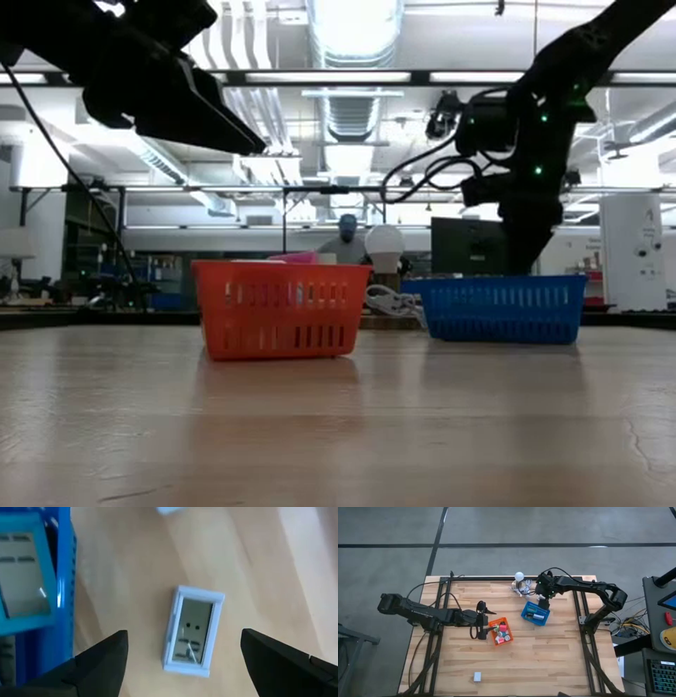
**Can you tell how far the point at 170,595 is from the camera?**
around 0.174 m

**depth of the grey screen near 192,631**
around 0.166 m

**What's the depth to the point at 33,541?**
around 0.124 m

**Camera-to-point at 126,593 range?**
around 0.169 m

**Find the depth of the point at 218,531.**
around 0.174 m

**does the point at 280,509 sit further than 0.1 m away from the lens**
yep

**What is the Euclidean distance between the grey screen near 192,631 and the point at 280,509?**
around 0.124 m

